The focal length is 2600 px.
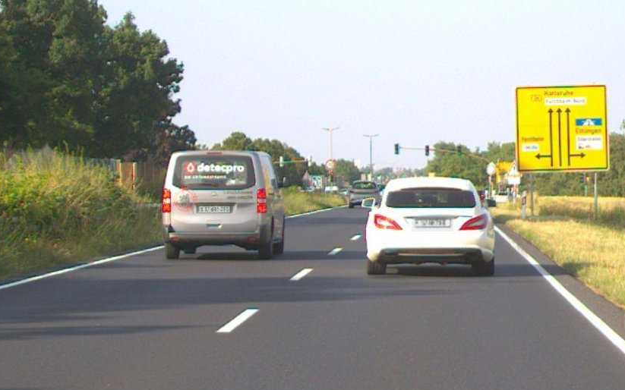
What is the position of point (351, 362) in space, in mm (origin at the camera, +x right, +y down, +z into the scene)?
(303, 1314, 20510)

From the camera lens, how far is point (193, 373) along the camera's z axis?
1933 centimetres

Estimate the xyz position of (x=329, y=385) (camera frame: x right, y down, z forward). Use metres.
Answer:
(0.12, 1.36, 18.77)

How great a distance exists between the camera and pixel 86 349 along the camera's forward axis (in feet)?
72.6

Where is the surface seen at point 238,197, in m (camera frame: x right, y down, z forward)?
(-1.21, 0.05, 43.15)

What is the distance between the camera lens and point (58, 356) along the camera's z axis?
2119 centimetres

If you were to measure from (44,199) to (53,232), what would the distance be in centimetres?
180

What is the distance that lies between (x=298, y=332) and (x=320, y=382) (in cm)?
564

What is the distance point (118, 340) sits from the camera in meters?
23.3

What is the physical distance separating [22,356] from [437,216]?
15811 mm

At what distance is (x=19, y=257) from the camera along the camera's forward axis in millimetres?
38474

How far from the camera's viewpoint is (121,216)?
5431cm

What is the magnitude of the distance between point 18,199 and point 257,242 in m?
4.76

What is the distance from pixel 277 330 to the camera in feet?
81.4

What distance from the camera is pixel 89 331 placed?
80.3 ft

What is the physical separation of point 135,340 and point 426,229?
13.4 metres

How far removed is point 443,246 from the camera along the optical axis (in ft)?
119
